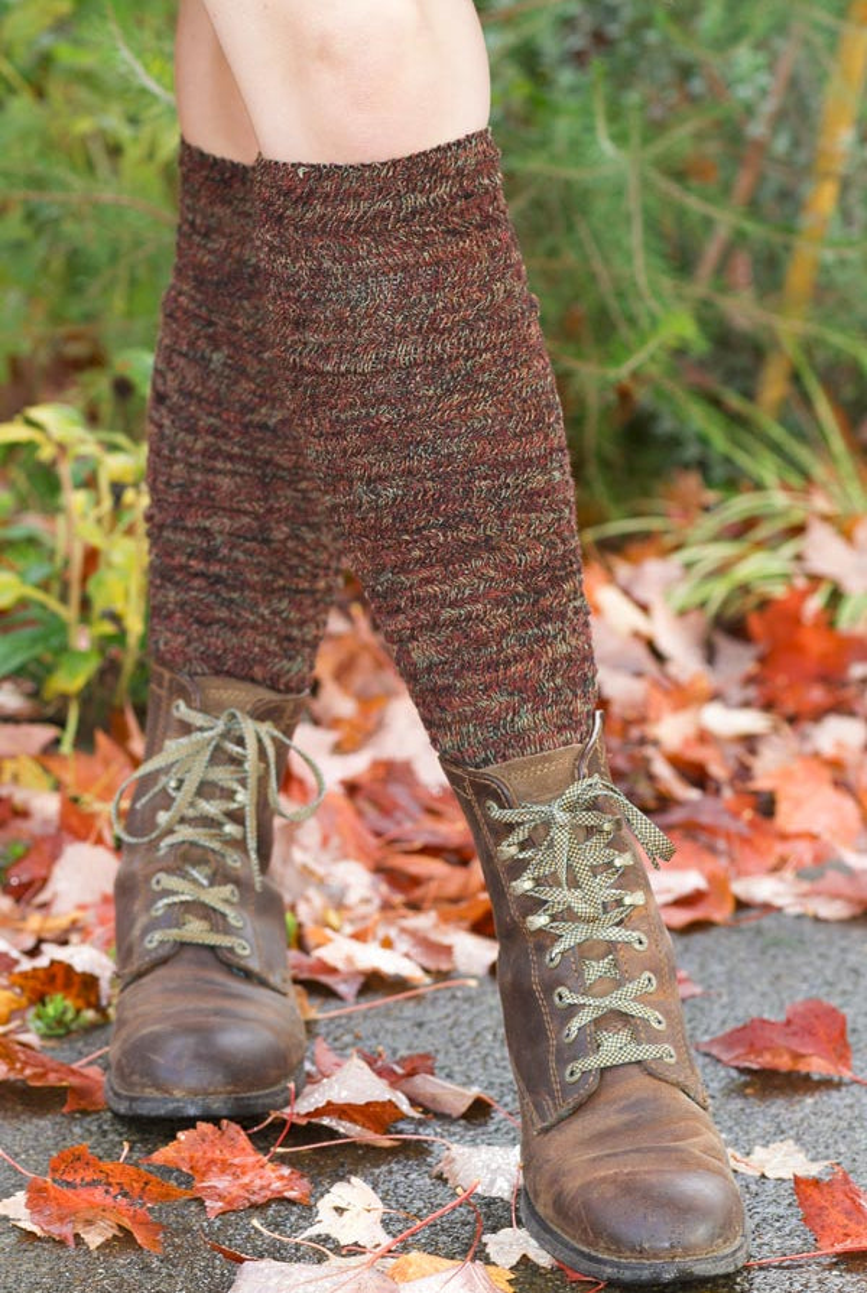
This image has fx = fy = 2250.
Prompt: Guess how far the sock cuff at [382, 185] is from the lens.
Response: 103.0 cm or so.

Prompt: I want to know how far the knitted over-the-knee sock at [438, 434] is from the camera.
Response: Maybe 104.9 cm.

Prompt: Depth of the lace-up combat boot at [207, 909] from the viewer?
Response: Its depth is about 123.3 cm.

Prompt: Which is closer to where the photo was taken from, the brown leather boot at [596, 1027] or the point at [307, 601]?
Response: Looks like the brown leather boot at [596, 1027].

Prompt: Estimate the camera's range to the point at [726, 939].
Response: About 147.0 cm.

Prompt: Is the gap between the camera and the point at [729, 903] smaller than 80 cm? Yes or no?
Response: No

